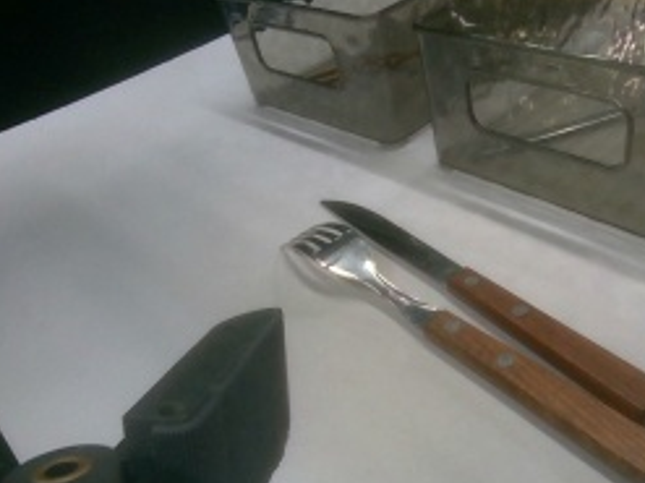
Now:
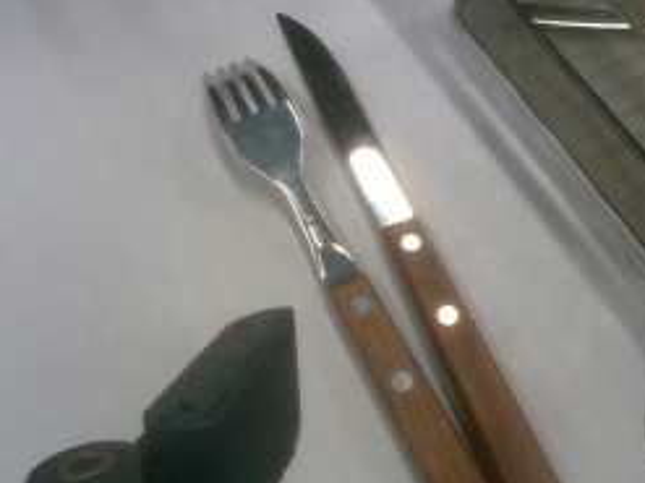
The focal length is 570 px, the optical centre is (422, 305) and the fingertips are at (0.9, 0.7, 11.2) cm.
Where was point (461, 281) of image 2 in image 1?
[518, 293]
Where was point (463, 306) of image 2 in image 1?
[527, 303]
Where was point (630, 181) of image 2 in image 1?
[612, 203]
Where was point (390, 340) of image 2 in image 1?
[484, 339]
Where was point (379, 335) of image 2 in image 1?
[475, 338]
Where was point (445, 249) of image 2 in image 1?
[497, 281]
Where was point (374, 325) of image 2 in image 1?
[468, 334]
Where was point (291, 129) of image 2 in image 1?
[359, 242]
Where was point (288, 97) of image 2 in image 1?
[349, 228]
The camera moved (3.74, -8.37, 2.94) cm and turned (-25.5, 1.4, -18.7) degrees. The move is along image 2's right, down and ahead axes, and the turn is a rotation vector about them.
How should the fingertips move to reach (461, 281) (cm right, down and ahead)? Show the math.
Same point in image 1: (518, 293)
Lens distortion: small
Corrected for the turn = (518, 293) rotated by (25.5, -1.4, 18.7) degrees = (556, 59)
Shift in y = 59 − 281 = -222 px
Pixels from centre = 59 − 305 = -246 px
Depth = (focal length × move down − pixels from centre × move ahead) / shift = (570 × (-8.37) − (-246) × 2.94) / (-222) = (-4770.9 − (-723.24)) / (-222) = -4047.66 / (-222) = 18.2 cm
Right of the camera = (x − centre x) × depth / focal length = (461 − 422) × 18.2 / 570 = 1.2 cm
Down from the camera = (y − centre y) × depth / focal length = (281 − 305) × 18.2 / 570 = -0.8 cm
From the fingertips = (right, down, depth) − fingertips = (1.2, -0.8, 18.2) − (0.9, 0.7, 11.2) = (0.3, -1.5, 7.0) cm
Between the fingers? no
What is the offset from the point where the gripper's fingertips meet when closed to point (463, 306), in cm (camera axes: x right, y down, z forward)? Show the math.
Same point in image 1: (527, 303)
Lens distortion: small
Corrected for the turn = (527, 303) rotated by (25.5, -1.4, 18.7) degrees = (560, 73)
Shift in y = 73 − 306 = -233 px
Pixels from centre = 73 − 305 = -232 px
Depth = (focal length × move down − pixels from centre × move ahead) / shift = (570 × (-8.37) − (-232) × 2.94) / (-233) = (-4770.9 − (-682.08)) / (-233) = -4088.82 / (-233) = 17.5 cm
Right of the camera = (x − centre x) × depth / focal length = (463 − 422) × 17.5 / 570 = 1.3 cm
Down from the camera = (y − centre y) × depth / focal length = (306 − 305) × 17.5 / 570 = 0.0 cm
From the fingertips = (right, down, depth) − fingertips = (1.3, 0.0, 17.5) − (0.9, 0.7, 11.2) = (0.4, -0.7, 6.3) cm
Between the fingers? no
